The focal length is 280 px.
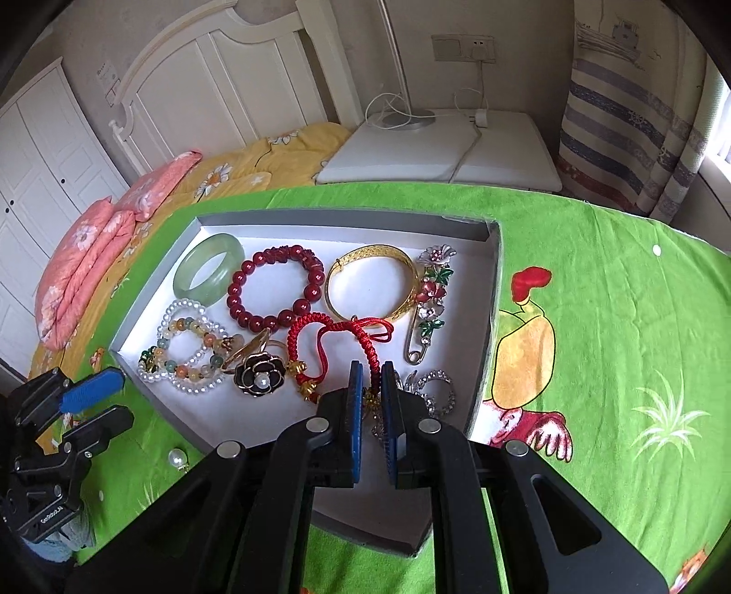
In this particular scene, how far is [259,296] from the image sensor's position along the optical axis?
0.202 m

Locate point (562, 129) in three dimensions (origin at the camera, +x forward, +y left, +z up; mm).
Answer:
(415, -424, 376)

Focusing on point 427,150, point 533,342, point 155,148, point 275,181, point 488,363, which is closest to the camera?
point 488,363

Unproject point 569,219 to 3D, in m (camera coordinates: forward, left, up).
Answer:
(0.169, -0.155, 0.064)

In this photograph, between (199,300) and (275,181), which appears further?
(275,181)

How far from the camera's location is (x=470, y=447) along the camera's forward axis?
6.7cm

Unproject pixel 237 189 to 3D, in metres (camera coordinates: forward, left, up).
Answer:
(0.722, 0.383, 0.334)

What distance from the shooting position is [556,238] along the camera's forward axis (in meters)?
0.166

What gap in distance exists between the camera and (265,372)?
14.3 cm

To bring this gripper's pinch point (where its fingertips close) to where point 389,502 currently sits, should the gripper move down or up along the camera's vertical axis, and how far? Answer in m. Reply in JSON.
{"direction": "down", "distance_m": 0.056}

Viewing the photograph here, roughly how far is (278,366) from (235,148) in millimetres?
1210

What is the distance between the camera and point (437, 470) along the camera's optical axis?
6.2 centimetres

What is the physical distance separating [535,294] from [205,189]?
3.400ft

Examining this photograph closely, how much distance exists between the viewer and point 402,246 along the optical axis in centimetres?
18.6

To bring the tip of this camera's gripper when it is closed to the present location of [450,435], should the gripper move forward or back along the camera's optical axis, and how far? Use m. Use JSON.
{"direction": "back", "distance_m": 0.057}

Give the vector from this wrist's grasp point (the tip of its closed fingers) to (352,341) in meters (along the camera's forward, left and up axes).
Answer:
(0.032, 0.010, 0.014)

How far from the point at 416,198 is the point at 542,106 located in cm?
76.2

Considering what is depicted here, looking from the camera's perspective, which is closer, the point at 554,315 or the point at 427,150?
the point at 554,315

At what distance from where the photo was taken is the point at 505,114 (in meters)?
0.608

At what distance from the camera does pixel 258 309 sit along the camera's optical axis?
0.639ft

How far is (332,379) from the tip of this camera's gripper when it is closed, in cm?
3.0

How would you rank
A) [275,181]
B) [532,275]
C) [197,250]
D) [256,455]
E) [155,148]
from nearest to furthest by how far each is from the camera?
1. [256,455]
2. [532,275]
3. [197,250]
4. [275,181]
5. [155,148]

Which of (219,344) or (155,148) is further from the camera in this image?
(155,148)

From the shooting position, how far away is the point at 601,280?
0.458ft

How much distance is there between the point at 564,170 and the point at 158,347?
73.6 cm

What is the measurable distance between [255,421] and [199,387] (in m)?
0.052

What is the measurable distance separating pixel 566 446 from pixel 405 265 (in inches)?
5.73
